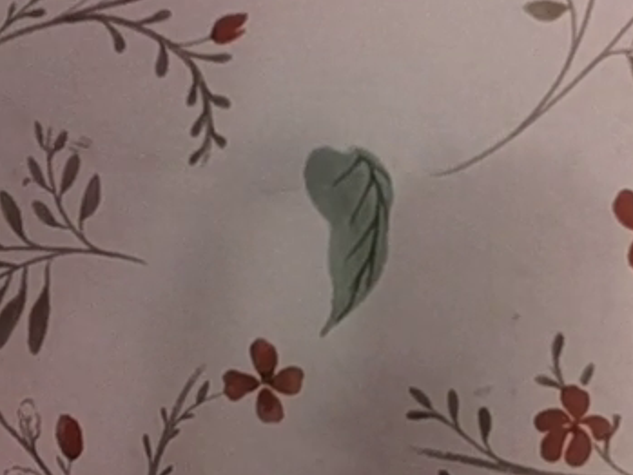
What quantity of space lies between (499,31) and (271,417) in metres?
0.07

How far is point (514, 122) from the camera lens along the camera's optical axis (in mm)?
91

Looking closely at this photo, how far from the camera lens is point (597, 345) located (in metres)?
0.09

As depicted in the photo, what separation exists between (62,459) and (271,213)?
0.06 meters

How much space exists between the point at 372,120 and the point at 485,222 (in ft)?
0.08

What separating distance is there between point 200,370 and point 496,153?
0.191ft

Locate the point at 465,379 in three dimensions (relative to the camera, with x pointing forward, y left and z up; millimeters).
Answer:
(91, -23, -22)

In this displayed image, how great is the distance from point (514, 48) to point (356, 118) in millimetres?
28

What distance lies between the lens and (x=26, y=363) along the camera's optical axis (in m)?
0.10

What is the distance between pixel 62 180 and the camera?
10.3cm

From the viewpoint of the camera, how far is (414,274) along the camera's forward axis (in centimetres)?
9.3

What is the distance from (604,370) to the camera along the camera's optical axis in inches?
3.46

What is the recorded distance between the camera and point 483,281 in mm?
91

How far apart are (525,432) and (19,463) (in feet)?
0.30

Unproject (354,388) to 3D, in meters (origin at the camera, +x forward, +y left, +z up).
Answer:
(0.094, -0.006, -0.023)

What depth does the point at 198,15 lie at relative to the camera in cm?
10.0

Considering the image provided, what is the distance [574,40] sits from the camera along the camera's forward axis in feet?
0.30

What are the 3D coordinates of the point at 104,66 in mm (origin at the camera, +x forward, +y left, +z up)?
(102, 38, 30)
